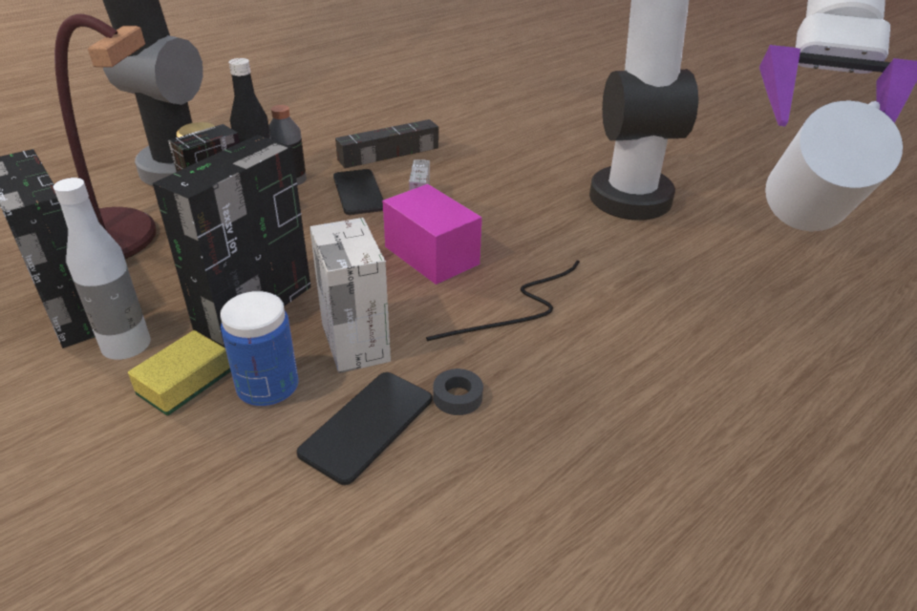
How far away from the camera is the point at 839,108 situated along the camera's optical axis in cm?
63.3

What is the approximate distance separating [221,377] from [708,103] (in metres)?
1.26

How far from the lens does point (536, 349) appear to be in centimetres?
91.7

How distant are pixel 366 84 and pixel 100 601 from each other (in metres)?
1.29

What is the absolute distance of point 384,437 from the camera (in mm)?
783

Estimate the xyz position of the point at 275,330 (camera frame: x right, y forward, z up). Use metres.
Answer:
(-0.202, 0.775, -0.028)

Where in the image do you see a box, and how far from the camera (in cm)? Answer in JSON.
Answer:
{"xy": [351, 293], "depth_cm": 80.9}

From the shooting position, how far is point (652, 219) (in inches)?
46.72

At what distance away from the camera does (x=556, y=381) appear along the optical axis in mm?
871

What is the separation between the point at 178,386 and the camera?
0.81 m

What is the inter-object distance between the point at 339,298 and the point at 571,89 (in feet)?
3.48

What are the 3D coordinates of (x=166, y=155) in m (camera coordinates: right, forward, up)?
(-0.509, 1.226, 0.263)

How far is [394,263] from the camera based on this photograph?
106.8 cm

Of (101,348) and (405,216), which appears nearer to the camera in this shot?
(101,348)

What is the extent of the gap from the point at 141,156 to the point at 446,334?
0.71 m

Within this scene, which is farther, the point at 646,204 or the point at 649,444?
the point at 646,204

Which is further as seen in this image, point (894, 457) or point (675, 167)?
point (675, 167)

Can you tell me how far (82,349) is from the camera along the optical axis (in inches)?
35.43
